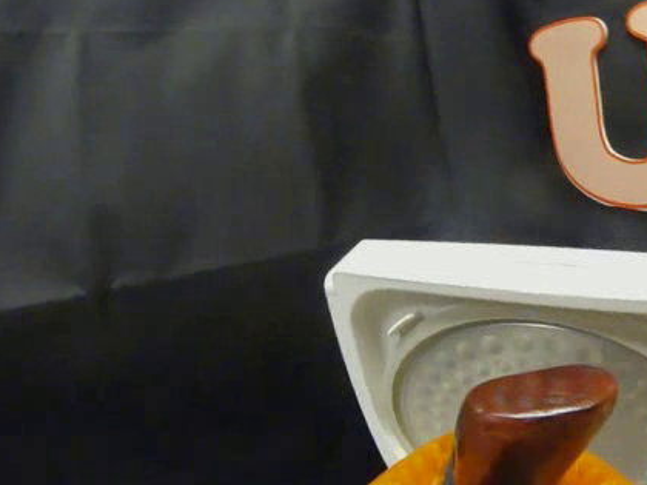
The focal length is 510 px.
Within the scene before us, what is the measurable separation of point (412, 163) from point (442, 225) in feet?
0.464

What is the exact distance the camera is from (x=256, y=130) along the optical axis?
798mm

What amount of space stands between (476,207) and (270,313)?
0.415 m

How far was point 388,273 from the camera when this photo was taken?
20.4 cm

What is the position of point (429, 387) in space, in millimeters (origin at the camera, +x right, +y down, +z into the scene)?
(47, 80, 227)

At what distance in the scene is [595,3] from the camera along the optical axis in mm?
483

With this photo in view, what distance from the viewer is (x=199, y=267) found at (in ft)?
2.571

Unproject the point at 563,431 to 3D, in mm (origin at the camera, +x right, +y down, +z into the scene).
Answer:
(41, 41, 77)

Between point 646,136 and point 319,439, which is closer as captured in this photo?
point 646,136

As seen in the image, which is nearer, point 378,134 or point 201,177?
point 201,177

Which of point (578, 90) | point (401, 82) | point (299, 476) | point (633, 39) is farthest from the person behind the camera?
point (299, 476)

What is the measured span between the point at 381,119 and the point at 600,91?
0.426 meters

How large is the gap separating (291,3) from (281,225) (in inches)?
17.34

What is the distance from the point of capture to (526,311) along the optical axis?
173 millimetres

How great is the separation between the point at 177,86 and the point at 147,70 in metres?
0.063

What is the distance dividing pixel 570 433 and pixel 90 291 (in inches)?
30.35

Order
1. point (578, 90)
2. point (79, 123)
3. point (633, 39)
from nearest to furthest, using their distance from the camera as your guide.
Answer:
point (633, 39) < point (578, 90) < point (79, 123)

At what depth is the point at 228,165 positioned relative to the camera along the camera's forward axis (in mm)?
785

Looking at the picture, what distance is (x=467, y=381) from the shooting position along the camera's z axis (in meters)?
0.208

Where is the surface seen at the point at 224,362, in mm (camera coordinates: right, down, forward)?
(-186, 235, 843)

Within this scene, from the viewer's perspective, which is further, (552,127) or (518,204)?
(518,204)

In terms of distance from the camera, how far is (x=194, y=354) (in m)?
0.822

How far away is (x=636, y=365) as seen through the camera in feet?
0.493
